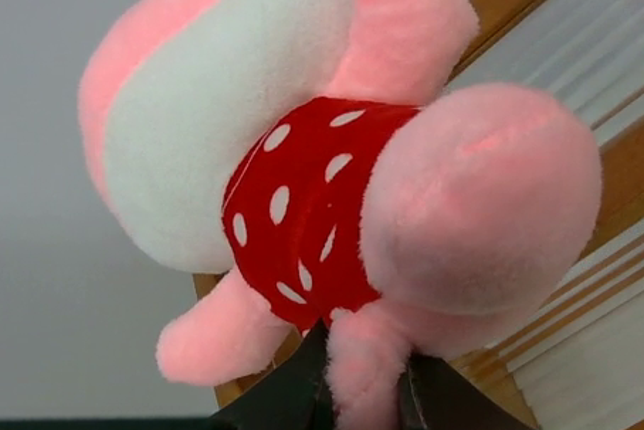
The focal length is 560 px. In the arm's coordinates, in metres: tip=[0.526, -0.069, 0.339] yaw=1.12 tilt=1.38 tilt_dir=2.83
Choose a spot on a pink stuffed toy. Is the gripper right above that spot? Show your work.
Pink stuffed toy: pixel (277, 141)
Spot straight below the gripper: (368, 319)
Offset right in the picture ≈ 0.006 m (as if seen from straight overhead; perspective puts the point's pixel left of the landing spot)
Offset up in the picture ≈ 0.031 m
Picture right, in the arm's axes = (cos(yaw), sin(yaw)) = (cos(1.12), sin(1.12)) = (0.436, 0.900)
Picture up, in the arm's axes = (-sin(yaw), cos(yaw)) = (-0.900, 0.436)
Move = offset right × picture right + offset up × picture up = 0.006 × (0.436, 0.900) + 0.031 × (-0.900, 0.436) = (-0.025, 0.019) m
Target = tip + move = (0.526, -0.069) + (-0.025, 0.019) = (0.501, -0.050) m
Length of the move = √((-0.025)² + 0.019²) = 0.031 m
Lined up (within 0.02 m)? 0.031 ≥ 0.02, so no
